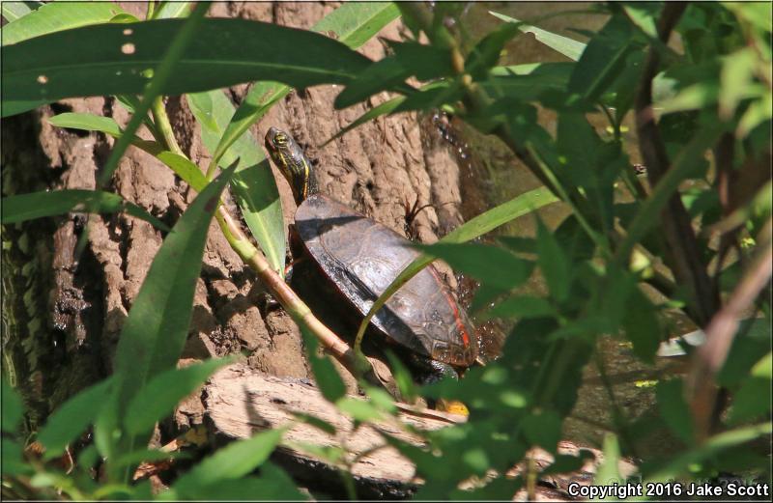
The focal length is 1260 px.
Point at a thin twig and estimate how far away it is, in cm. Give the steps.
Location: (272, 276)
Edge pixels: (153, 108), (385, 388)
Size in the image = sqrt((385 - 153)^2 + (388 - 108)^2) = 364 px
True size ≈ 22.6 cm
Depth = focal length * true size / size in the image = 1260 * 22.6 / 364 = 78.2 cm
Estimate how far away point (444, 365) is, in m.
1.022
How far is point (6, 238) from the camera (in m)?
1.047
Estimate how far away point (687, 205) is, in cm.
53.4
